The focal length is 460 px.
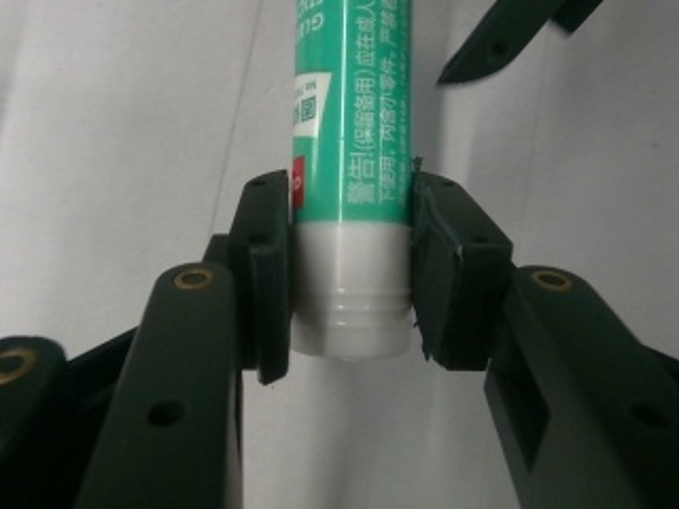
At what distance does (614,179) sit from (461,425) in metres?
0.083

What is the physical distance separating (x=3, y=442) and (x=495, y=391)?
0.226 feet

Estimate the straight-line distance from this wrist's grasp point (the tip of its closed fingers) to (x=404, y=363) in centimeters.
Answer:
4.9

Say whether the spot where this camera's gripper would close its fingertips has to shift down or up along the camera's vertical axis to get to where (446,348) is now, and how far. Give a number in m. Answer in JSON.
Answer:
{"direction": "down", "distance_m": 0.021}

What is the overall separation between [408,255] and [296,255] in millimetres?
21

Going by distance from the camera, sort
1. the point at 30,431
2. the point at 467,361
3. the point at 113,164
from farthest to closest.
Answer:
the point at 113,164, the point at 467,361, the point at 30,431

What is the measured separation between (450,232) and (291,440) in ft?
0.290

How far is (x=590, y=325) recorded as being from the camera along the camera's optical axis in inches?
2.55

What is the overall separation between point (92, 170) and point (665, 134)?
17.9 cm

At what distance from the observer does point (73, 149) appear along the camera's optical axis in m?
0.153

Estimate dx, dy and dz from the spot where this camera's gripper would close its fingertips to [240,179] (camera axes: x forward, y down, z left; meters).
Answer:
(0.038, -0.020, 0.031)

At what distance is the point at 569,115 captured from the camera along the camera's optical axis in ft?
0.461

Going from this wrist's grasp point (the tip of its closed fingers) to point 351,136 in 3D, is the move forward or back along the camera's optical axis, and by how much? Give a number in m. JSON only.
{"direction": "back", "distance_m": 0.025}

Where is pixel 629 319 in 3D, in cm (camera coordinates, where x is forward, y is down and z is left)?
(13.1, 1.8, -8.0)

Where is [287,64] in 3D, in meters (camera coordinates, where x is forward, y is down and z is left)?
(0.151, -0.062, 0.017)

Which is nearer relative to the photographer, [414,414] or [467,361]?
[467,361]

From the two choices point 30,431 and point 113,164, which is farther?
point 113,164

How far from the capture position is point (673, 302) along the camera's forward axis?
0.429ft

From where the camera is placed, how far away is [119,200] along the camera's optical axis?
14.9 centimetres

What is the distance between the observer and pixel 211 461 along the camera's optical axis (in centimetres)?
4.4

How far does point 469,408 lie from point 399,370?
0.071 ft

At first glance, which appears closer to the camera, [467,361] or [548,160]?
[467,361]

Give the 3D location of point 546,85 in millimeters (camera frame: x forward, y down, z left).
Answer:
(142, -51, -63)

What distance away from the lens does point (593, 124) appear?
0.458 ft

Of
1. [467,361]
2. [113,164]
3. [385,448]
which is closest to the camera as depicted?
[467,361]

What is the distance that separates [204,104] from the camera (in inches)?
5.95

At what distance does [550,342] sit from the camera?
6.2cm
